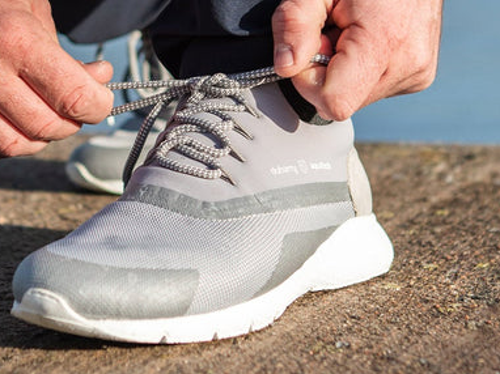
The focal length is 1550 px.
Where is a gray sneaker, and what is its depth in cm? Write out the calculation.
Pixel: (215, 224)
Edge pixels: (21, 318), (357, 156)
Span in pixels = sqrt((357 - 21)^2 + (318 - 156)^2) = 373 px
Physical span: about 22.4 cm
Distance from the camera = focal length * physical span / span in pixels = 1550 * 22.4 / 373 = 93.1 cm
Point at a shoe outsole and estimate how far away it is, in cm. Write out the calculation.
Pixel: (238, 321)
Edge pixels: (22, 321), (392, 258)
Span in pixels = sqrt((392 - 22)^2 + (321 - 258)^2) = 375 px
Physical span: about 22.1 cm
Distance from the camera = focal length * physical span / span in pixels = 1550 * 22.1 / 375 = 91.3 cm
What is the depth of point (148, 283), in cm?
87.1
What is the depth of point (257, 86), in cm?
97.0
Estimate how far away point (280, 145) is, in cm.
96.4
